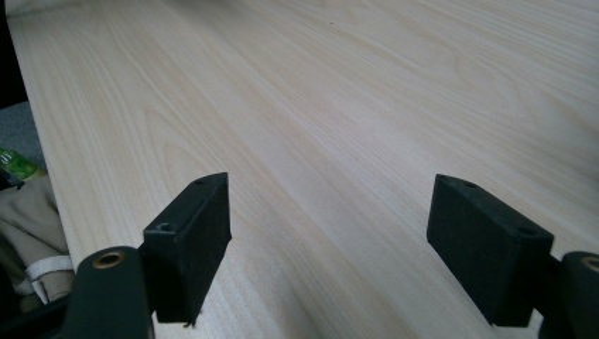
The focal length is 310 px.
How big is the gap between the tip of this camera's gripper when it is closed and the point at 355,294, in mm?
49

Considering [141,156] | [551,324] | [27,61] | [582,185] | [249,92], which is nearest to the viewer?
[551,324]

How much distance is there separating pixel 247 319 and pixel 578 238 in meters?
0.14

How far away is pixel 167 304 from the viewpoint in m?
0.07

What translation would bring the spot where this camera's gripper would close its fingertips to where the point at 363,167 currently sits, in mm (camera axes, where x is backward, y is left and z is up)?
(-49, -25, 8)

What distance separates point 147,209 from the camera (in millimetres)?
163

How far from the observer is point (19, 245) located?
241 mm

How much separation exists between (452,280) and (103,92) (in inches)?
10.04

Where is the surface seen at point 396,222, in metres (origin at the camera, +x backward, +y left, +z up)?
(-0.141, -0.045, -0.025)

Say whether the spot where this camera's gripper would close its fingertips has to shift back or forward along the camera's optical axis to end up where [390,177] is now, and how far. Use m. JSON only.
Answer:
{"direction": "forward", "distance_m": 0.043}

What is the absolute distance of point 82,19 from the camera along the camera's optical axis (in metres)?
0.30

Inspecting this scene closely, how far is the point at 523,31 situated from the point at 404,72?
0.09 meters

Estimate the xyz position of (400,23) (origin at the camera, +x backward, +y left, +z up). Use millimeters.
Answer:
(-231, -77, 111)

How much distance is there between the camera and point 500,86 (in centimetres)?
18.1

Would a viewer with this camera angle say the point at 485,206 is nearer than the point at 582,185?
Yes

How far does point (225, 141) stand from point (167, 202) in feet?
0.16

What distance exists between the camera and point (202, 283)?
0.250ft

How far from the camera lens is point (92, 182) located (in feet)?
0.58

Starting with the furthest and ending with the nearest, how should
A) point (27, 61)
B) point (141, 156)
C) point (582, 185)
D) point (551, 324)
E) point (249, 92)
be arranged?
point (27, 61)
point (249, 92)
point (141, 156)
point (582, 185)
point (551, 324)

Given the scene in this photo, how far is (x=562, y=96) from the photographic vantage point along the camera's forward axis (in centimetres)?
17.1

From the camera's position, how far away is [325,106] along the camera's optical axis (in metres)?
0.19

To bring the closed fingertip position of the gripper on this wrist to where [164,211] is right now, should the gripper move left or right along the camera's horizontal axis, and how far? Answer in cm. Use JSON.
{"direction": "left", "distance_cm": 4.1}

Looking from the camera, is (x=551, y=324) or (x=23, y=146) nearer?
(x=551, y=324)

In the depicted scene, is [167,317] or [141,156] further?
[141,156]

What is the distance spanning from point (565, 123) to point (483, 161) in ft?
0.17

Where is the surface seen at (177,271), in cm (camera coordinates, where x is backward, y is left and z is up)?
(-6.5, 2.6, -2.2)

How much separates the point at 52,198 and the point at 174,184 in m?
0.18
